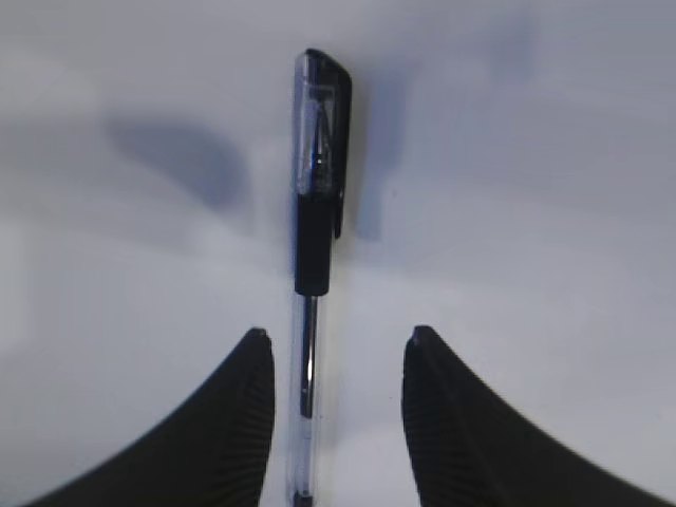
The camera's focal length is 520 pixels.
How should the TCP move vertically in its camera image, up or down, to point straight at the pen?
Up.

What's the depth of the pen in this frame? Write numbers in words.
Fourteen centimetres.

